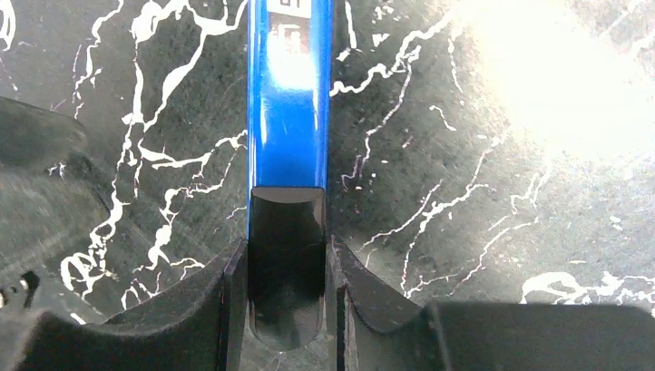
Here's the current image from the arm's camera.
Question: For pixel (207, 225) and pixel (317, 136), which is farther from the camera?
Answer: Pixel (207, 225).

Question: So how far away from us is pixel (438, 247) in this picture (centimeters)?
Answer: About 17.8 cm.

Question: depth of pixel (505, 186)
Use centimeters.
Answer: About 16.3 cm.

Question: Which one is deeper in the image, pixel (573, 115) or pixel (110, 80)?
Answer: Pixel (110, 80).

